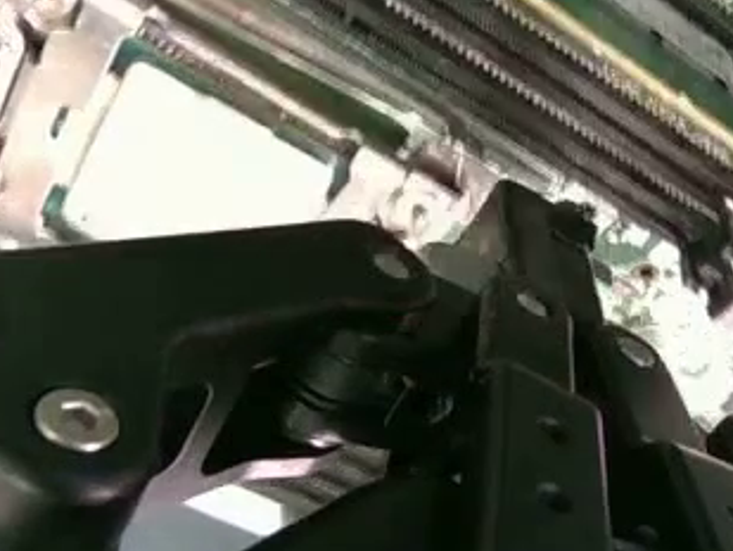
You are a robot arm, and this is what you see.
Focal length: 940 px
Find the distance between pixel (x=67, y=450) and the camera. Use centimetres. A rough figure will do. 7 centimetres
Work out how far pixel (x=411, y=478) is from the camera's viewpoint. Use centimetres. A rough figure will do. 9 centimetres
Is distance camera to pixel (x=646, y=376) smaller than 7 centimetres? No
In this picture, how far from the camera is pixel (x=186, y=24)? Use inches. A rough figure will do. 6 inches
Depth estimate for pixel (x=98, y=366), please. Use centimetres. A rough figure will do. 8 centimetres
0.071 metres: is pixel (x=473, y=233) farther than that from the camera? Yes
